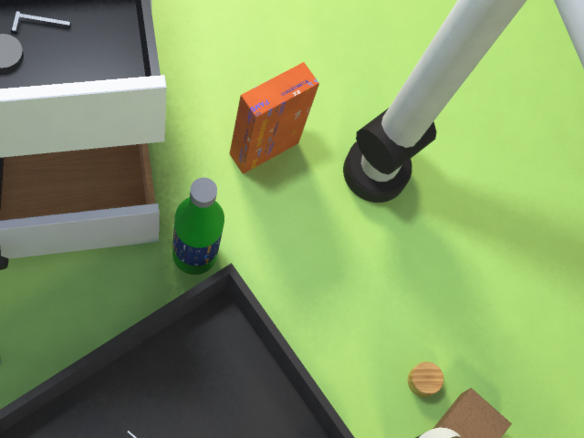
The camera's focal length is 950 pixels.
Under 900 mm from the camera, the cylinder located at 425,379? Return a boolean.
Answer: False
I want the one farther from the camera, the box located at 272,117 or the hex key located at 36,19.
Answer: In terms of distance to the camera, between the box located at 272,117 and the hex key located at 36,19 the larger belongs to the box.
Find which of the spot at 242,178 and the spot at 443,432 lies farther from the camera.
Answer: Depth comparison of the spot at 242,178 and the spot at 443,432: the farther is the spot at 242,178.
